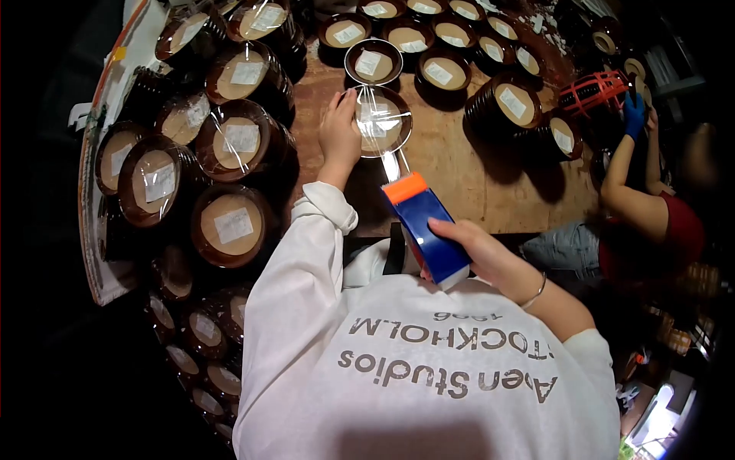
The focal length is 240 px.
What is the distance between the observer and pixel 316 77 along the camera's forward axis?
53.9 cm

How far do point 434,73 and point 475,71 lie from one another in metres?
0.17

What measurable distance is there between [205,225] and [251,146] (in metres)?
0.16

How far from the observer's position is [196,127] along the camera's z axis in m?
0.33

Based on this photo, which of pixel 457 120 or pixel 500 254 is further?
pixel 457 120

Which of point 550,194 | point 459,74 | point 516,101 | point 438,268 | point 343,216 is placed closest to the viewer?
point 438,268

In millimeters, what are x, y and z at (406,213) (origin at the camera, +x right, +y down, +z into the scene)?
(34, -24, 294)

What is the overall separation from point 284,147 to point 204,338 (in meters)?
0.48

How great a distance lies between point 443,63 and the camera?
1.681 ft

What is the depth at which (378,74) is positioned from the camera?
1.673ft

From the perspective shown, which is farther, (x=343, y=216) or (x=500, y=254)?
(x=343, y=216)

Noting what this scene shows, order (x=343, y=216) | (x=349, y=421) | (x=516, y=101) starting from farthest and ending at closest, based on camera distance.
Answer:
(x=516, y=101)
(x=343, y=216)
(x=349, y=421)

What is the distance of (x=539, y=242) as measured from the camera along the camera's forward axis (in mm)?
647

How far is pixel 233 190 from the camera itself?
0.34 m

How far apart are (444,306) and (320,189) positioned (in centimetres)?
22.4

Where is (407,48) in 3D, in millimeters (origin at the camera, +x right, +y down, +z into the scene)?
(77, -506, 500)

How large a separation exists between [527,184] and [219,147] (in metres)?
0.82

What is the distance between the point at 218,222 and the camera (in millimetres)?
355

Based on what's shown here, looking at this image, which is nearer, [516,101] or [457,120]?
[516,101]

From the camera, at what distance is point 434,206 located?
0.29 m

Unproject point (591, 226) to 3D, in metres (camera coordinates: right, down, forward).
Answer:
(0.646, -0.018, 0.497)

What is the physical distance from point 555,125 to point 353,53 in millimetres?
572

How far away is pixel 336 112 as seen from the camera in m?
0.35
